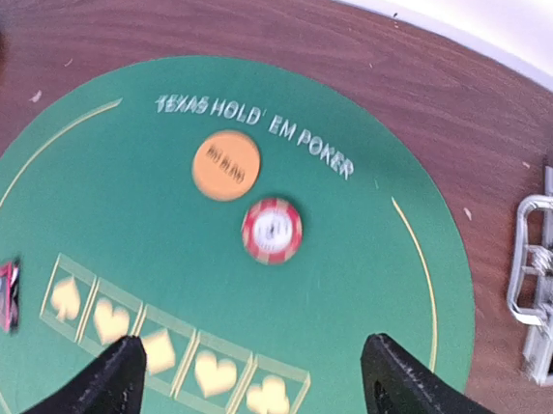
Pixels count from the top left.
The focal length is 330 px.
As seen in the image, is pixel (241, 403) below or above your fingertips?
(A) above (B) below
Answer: (B) below
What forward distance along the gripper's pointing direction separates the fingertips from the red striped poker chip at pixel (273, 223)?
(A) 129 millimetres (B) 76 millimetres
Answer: (A) 129 millimetres
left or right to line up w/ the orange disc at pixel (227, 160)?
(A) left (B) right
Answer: (A) left
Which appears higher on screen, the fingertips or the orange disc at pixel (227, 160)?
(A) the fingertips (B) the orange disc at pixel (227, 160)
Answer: (B) the orange disc at pixel (227, 160)
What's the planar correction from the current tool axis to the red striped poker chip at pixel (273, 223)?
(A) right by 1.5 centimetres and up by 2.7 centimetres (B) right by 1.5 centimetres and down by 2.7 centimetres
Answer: (B) right by 1.5 centimetres and down by 2.7 centimetres
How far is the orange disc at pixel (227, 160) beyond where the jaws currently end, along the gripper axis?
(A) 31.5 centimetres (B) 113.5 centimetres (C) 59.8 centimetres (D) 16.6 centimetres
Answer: (D) 16.6 centimetres
